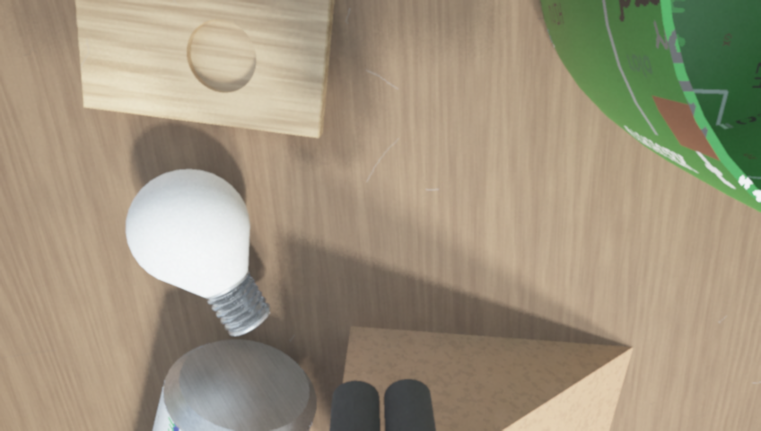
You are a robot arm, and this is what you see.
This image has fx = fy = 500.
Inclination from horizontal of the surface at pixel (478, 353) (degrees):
90°
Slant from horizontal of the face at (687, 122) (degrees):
90°
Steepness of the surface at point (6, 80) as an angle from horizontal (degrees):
0°
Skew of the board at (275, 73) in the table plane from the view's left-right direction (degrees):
7°
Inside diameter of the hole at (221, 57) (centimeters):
2.2 cm
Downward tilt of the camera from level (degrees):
70°
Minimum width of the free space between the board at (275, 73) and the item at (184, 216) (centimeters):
1.5 cm
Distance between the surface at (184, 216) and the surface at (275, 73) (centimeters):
5.2 cm
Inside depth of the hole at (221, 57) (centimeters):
0.3 cm
